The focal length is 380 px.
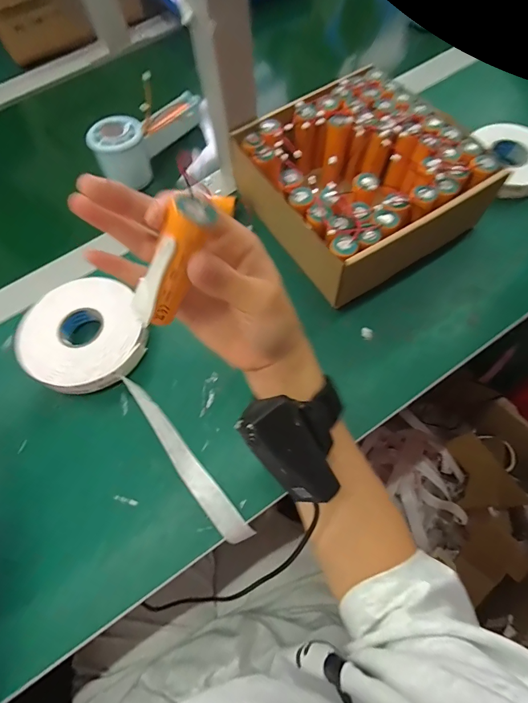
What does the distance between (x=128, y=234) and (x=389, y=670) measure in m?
0.28

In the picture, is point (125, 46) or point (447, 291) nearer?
point (447, 291)

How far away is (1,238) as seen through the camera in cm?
97.3

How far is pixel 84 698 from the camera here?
1.272 feet

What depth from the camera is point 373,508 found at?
0.26 metres

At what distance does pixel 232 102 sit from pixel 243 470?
0.33 meters

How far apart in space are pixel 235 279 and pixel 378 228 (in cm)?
18.0

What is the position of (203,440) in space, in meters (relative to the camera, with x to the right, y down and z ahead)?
(-0.052, 0.077, 0.334)

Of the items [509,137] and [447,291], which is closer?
[447,291]

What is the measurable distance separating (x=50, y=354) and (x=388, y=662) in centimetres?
34.0

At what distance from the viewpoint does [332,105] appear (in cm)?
38.3

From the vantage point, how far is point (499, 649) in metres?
0.21

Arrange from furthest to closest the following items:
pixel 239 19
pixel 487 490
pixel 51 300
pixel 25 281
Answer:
1. pixel 487 490
2. pixel 25 281
3. pixel 51 300
4. pixel 239 19

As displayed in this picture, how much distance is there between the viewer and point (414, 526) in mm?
674

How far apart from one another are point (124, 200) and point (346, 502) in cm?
22.6

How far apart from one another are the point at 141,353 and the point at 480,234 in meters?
0.36

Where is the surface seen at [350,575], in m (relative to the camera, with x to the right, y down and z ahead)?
(0.059, 0.154, 0.262)

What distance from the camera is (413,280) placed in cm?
38.5

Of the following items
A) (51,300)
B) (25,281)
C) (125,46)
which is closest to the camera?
(51,300)

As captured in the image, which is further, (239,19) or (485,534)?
(485,534)

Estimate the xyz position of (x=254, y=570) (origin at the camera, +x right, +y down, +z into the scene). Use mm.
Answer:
(-12, 261, 455)

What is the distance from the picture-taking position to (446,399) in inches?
33.88

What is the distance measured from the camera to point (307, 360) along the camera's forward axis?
25.5 centimetres
